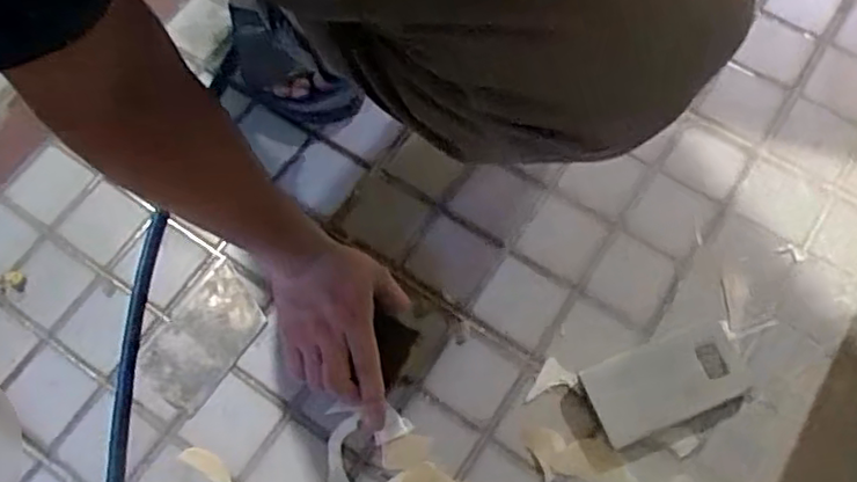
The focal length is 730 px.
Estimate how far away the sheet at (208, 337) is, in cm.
65.6
